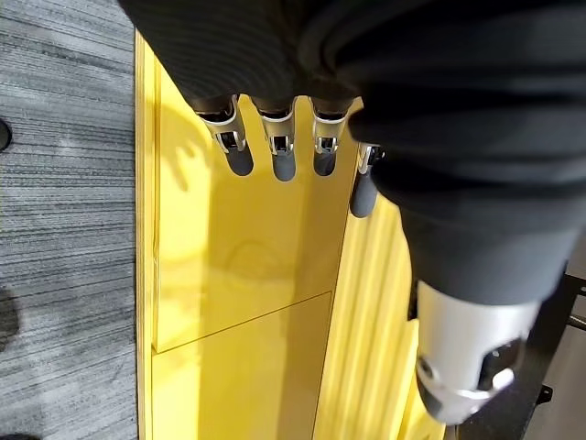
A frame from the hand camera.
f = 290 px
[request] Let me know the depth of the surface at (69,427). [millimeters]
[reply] I'd estimate 511 millimeters.
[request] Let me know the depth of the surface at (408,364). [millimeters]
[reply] I'd estimate 130 millimeters.
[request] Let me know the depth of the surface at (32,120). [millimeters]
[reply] I'd estimate 401 millimeters.
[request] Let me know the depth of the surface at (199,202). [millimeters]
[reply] I'd estimate 394 millimeters.
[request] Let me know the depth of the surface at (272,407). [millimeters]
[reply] I'd estimate 583 millimeters.
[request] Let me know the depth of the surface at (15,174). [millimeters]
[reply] I'd estimate 401 millimeters.
